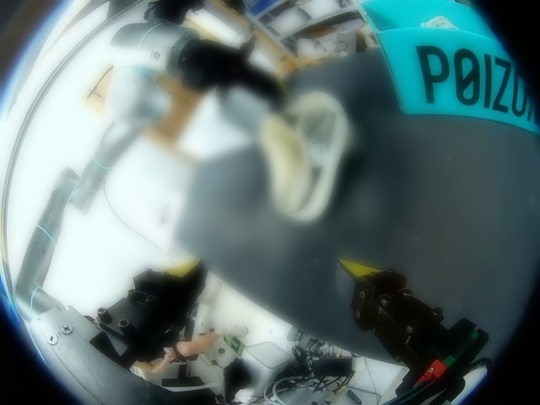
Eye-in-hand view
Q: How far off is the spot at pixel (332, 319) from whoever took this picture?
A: 190 millimeters
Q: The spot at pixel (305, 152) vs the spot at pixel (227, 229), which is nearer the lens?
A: the spot at pixel (305, 152)
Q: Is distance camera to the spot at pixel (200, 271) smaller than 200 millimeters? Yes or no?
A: yes
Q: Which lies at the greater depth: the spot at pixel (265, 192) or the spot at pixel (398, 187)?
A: the spot at pixel (265, 192)
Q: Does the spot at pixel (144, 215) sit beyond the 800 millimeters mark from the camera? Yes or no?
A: yes
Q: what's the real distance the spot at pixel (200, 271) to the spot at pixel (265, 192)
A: 286 millimeters
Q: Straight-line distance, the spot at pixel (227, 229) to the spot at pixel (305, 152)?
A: 276 millimeters
